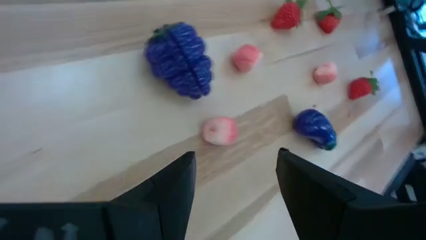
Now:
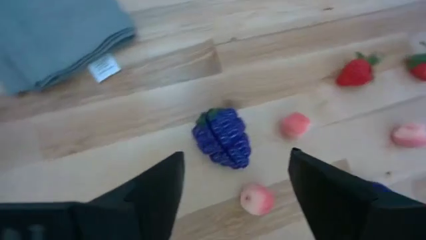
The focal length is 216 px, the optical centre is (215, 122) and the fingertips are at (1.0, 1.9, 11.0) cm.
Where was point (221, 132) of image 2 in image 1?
[185, 44]
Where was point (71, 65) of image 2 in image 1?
out of view
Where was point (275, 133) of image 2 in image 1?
[227, 67]
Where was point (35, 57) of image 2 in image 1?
out of view
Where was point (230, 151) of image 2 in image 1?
[195, 70]
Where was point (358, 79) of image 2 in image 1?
[290, 20]
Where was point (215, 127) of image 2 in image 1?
[180, 38]
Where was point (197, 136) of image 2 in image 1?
[153, 53]
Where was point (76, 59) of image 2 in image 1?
out of view
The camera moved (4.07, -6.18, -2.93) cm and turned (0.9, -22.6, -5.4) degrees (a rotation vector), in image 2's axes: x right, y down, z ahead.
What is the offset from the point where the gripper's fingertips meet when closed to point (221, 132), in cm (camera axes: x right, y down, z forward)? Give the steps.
In image 1: (185, 44)
Lens distortion: small
With the camera's turn undone = (185, 44) rotated by (-0.9, 22.6, 5.4) degrees = (279, 47)
Disparity in y = 47 - 132 = -85 px
Pixels from centre = 47 - 122 = -75 px
Depth = (focal length · move down - pixels from centre · move ahead) / disparity = (216 · (-6.18) - (-75) · (-2.93)) / (-85) = (-1334.88 - 219.75) / (-85) = -1554.63 / (-85) = 18.3 cm
Right of the camera = (x - centre x) · depth / focal length = (221 - 215) · 18.3 / 216 = 0.5 cm
Down from the camera = (y - centre y) · depth / focal length = (132 - 122) · 18.3 / 216 = 0.8 cm
From the fingertips = (right, down, depth) - fingertips = (0.5, 0.8, 18.3) - (1.0, 1.9, 11.0) = (-0.5, -1.1, 7.3) cm
If I closed now, would that point be between the fingertips? no
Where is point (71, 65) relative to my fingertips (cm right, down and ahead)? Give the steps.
In image 1: out of view, so can't triangulate
Estimated depth ≈ 19.4 cm
Right of the camera = (x - centre x) · depth / focal length = (71 - 215) · 19.4 / 216 = -12.9 cm
Down from the camera = (y - centre y) · depth / focal length = (65 - 122) · 19.4 / 216 = -5.1 cm
From the fingertips = (right, down, depth) - fingertips = (-12.9, -5.1, 19.4) - (1.0, 1.9, 11.0) = (-13.9, -7.0, 8.4) cm
If I closed now, would that point be between the fingertips? no
